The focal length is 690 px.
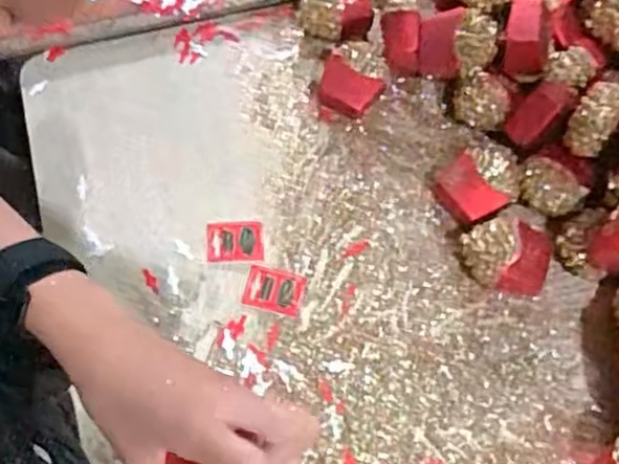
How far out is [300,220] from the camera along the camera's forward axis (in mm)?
753

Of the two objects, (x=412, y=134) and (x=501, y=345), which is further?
(x=412, y=134)

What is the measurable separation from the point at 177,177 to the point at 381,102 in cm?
24.8

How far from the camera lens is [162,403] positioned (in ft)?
1.060

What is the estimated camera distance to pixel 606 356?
718mm

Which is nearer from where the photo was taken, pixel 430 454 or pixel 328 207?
pixel 430 454

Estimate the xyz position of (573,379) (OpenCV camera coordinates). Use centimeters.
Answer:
(25.6, 14.5, 71.2)

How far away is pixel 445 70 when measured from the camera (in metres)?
0.795

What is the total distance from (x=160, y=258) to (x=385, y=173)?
0.866 ft

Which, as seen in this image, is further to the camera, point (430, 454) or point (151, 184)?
point (151, 184)

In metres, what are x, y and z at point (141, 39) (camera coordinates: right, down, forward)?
(-0.203, -0.234, 0.828)

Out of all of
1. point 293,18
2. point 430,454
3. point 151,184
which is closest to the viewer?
point 430,454

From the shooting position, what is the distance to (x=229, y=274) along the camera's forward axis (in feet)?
2.352

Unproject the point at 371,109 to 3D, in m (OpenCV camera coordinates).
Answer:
(0.067, -0.138, 0.799)

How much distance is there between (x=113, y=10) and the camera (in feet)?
2.724

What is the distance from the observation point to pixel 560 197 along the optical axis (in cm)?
75.0

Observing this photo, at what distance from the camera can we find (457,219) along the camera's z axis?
0.744 metres

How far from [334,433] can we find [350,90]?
0.378 metres

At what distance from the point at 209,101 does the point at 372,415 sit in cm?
39.5

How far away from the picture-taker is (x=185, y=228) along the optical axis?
0.731 m

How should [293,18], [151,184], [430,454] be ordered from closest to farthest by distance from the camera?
1. [430,454]
2. [151,184]
3. [293,18]

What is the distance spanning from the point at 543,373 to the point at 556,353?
25 mm

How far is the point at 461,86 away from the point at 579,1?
177 millimetres
